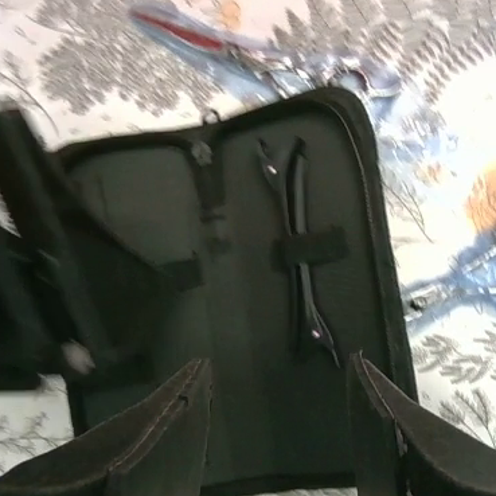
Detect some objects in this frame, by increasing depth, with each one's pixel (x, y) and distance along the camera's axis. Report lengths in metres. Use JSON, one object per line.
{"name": "black tweezers", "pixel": [285, 176], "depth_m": 0.289}
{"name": "silver scissors", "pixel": [286, 74], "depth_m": 0.305}

